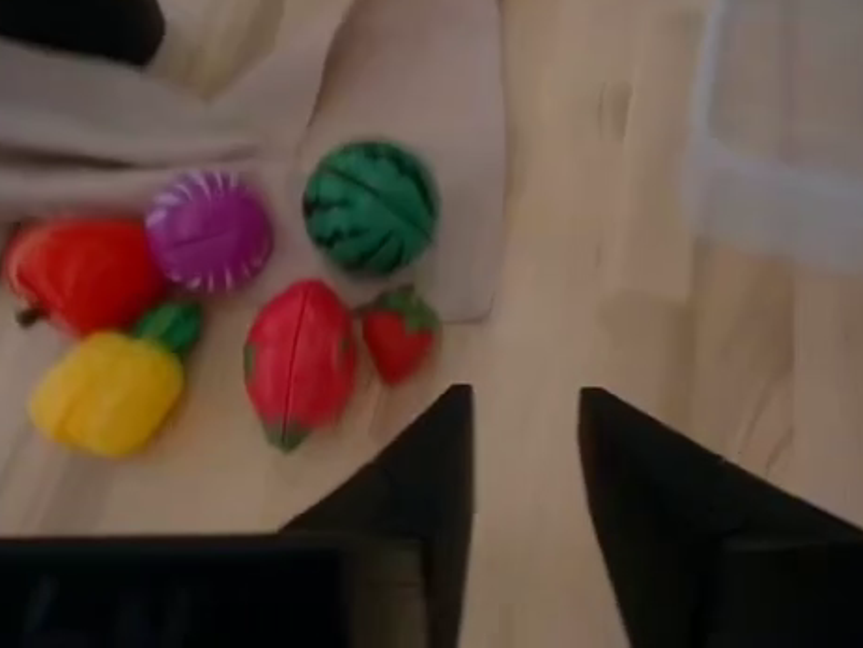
If objects were handed over in order from the top of the image to the bottom, which of the small strawberry at [398, 335] or the melon at [370, 204] would be handed over last?
Answer: the small strawberry
If someone slid the small strawberry at [398, 335] farther out on the gripper's same side, would it move right or left as seen by the camera?
Answer: left
